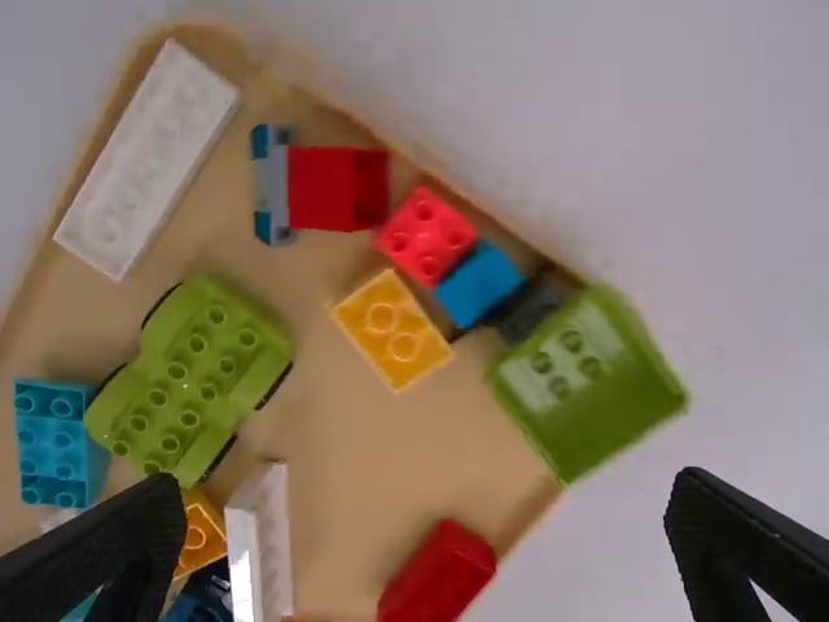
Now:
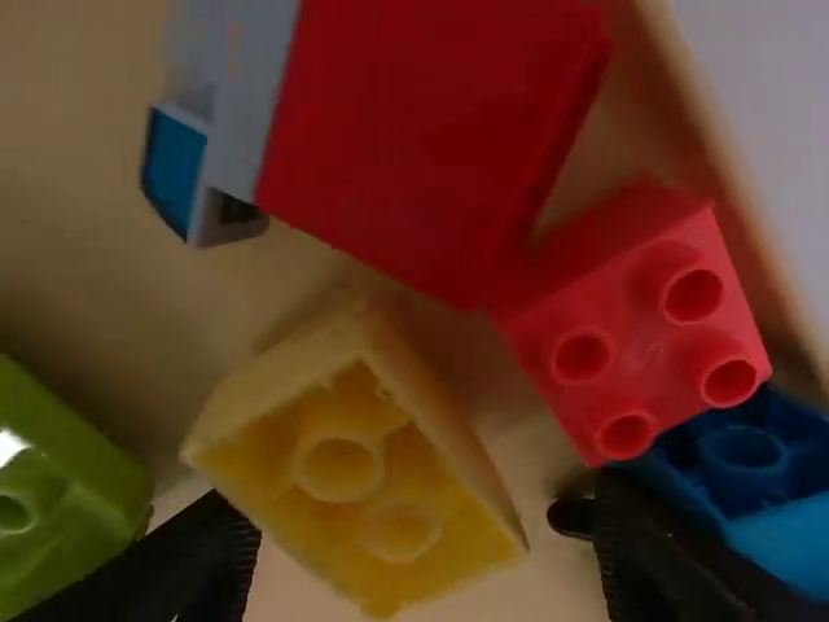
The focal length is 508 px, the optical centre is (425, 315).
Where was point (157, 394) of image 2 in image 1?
[273, 322]
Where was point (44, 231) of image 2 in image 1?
[224, 265]
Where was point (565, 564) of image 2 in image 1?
[478, 367]
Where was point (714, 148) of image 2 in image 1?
[443, 161]
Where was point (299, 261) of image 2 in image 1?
[312, 250]
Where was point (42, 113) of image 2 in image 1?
[219, 224]
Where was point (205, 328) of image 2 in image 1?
[285, 287]
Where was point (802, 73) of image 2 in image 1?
[464, 127]
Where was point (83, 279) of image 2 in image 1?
[239, 280]
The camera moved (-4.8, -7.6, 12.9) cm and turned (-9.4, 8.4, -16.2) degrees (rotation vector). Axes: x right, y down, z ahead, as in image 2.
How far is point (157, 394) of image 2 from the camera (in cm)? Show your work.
Same point in image 1: (273, 322)
Lens distortion: small
Without the rotation = (273, 322) rotated by (9.4, -8.4, 16.2) degrees = (201, 180)
Disparity in y = 180 − 394 = -214 px
Pixels from centre = 180 − 315 = -135 px
Depth = (focal length × move down − pixels from centre × move ahead) ÷ disparity = (508 × (-7.6) − (-135) × 12.9) ÷ (-214) = (-3860.8 − (-1741.5)) ÷ (-214) = -2119.3 ÷ (-214) = 9.9 cm
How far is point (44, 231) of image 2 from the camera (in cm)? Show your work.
Same point in image 1: (224, 265)
Lens distortion: small
Without the rotation = (224, 265) rotated by (9.4, -8.4, 16.2) degrees = (160, 100)
Disparity in y = 100 − 231 = -131 px
Pixels from centre = 100 − 315 = -215 px
Depth = (focal length × move down − pixels from centre × move ahead) ÷ disparity = (508 × (-7.6) − (-215) × 12.9) ÷ (-131) = (-3860.8 − (-2773.5)) ÷ (-131) = -1087.3 ÷ (-131) = 8.3 cm
